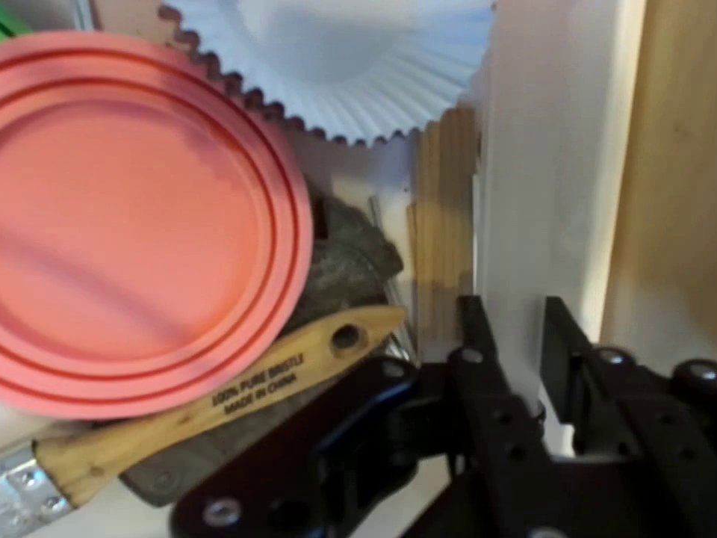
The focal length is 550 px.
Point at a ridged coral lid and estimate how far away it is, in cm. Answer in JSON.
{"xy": [112, 224], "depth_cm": 13.8}
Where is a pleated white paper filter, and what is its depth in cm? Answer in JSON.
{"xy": [345, 81], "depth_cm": 14.6}
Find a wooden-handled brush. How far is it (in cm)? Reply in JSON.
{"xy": [224, 406], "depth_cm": 15.4}
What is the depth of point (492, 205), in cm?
15.7
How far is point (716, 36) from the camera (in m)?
0.137
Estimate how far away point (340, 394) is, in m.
0.111
